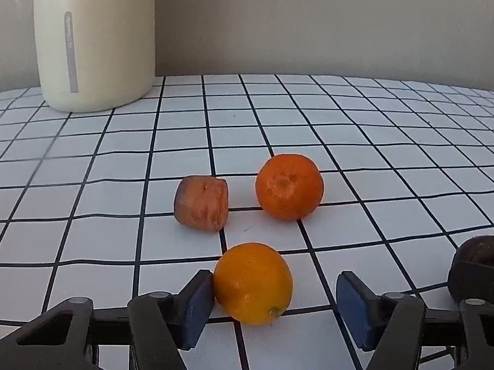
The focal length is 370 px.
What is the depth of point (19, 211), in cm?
20.0
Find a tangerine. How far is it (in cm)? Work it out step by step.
Location: (289, 185)
Edge pixels: (255, 187), (323, 187)
Apparent size = 323 - 255 = 68 px
Actual size ~ 3.9 cm
Distance = focal length * actual size / apparent size = 370 * 3.9 / 68 = 21.2 cm
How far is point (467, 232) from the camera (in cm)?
22.5
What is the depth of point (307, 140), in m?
0.314
